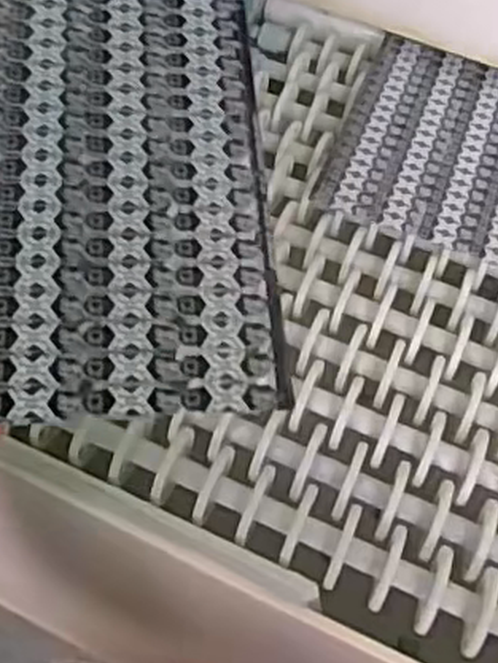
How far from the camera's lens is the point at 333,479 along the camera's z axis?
48.7 cm

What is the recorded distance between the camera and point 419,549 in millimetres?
478

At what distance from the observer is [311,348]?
52.5 cm

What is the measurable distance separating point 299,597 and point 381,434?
97 millimetres

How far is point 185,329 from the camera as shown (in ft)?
1.055

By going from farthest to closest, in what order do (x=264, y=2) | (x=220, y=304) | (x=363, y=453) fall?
(x=264, y=2), (x=363, y=453), (x=220, y=304)

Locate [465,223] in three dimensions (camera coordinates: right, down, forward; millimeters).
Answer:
(139, -70, 562)

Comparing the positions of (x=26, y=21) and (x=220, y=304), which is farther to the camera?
(x=26, y=21)

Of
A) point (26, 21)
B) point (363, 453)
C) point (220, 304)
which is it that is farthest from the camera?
point (363, 453)

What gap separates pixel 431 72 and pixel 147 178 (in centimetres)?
37.0

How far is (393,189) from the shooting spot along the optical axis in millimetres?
572

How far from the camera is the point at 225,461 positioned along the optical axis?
481 mm

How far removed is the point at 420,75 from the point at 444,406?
0.264m

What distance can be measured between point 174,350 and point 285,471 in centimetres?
19.0

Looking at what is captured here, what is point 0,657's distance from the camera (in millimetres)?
1326

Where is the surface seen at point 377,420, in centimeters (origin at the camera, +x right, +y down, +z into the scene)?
(7.1, 4.7, 50.0)

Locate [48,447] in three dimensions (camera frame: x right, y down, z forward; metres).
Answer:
(-0.109, 0.061, 0.496)

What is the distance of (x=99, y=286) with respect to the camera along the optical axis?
1.057 ft

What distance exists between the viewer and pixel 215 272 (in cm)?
33.2

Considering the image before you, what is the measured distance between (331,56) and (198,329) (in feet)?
1.338

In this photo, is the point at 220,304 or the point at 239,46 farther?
the point at 239,46

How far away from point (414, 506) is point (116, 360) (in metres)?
0.234
